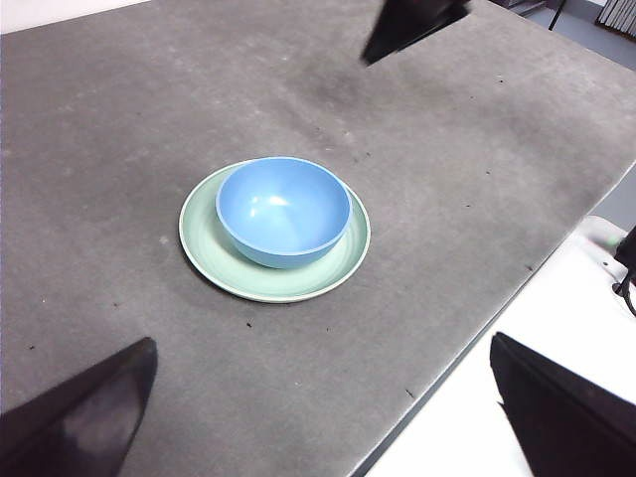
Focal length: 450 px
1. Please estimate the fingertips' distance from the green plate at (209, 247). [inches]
14.3
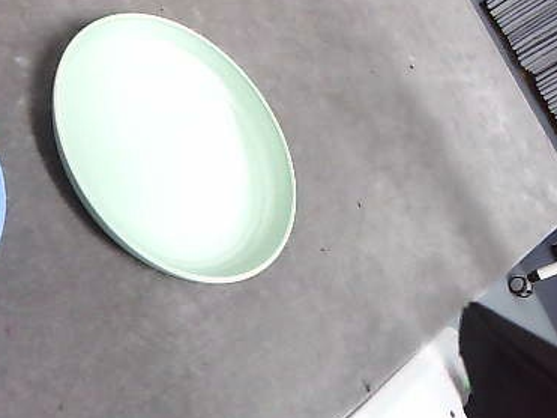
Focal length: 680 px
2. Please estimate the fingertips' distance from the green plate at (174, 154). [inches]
13.9
